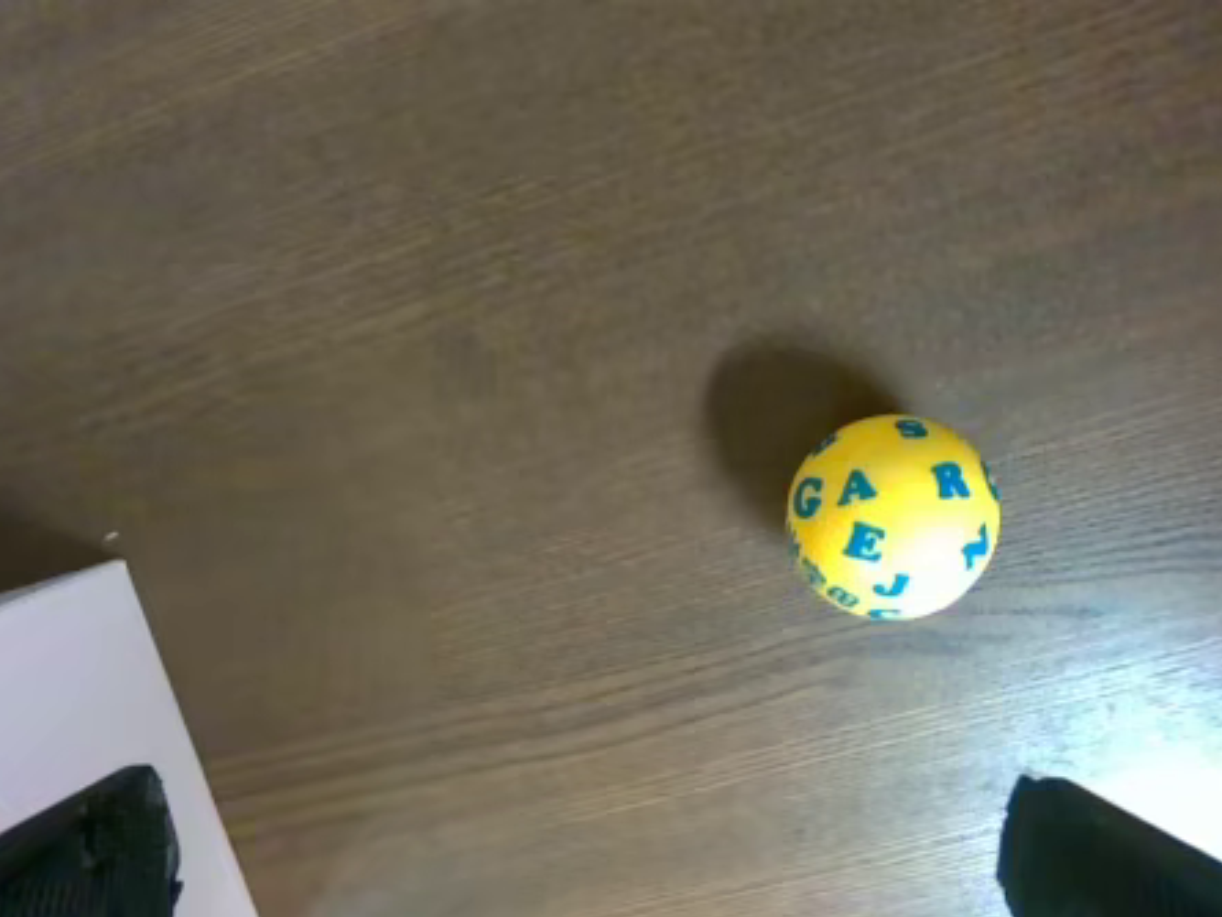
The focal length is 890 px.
Q: Width across the ball located at (x=896, y=512), please. Use m.
A: 0.062
Q: How far is the ball located at (x=896, y=512) from where the picture was taken (m)?
A: 0.261
